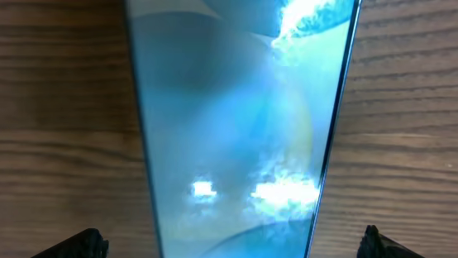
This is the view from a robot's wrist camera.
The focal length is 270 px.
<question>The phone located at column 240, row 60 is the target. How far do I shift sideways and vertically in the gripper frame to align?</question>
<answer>right by 0.3 centimeters; up by 5.9 centimeters</answer>
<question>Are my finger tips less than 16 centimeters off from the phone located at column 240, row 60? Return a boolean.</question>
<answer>true</answer>
